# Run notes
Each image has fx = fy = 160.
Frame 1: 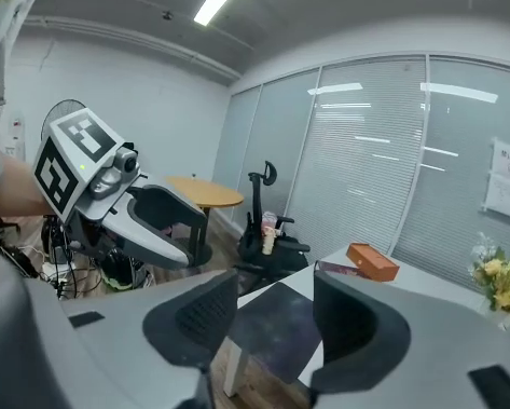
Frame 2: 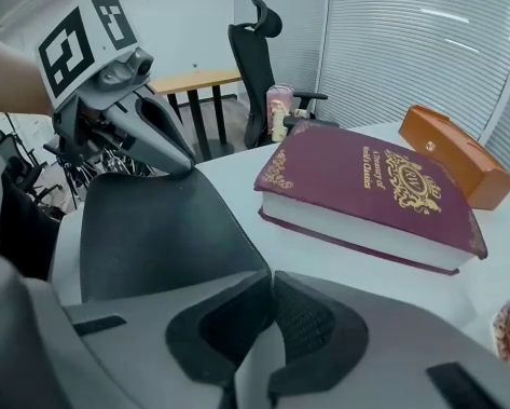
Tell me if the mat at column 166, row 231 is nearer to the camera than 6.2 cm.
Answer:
No
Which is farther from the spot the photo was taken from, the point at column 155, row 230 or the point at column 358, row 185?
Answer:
The point at column 155, row 230
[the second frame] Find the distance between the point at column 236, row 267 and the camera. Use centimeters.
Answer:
13.1 cm
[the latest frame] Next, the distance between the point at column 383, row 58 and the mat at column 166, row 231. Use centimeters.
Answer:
112.5 cm
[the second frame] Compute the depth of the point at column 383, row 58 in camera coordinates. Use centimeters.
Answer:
49.5 cm
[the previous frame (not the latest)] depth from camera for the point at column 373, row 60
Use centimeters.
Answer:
93.6 cm
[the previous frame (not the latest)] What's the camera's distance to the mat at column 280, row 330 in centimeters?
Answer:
34.0 cm
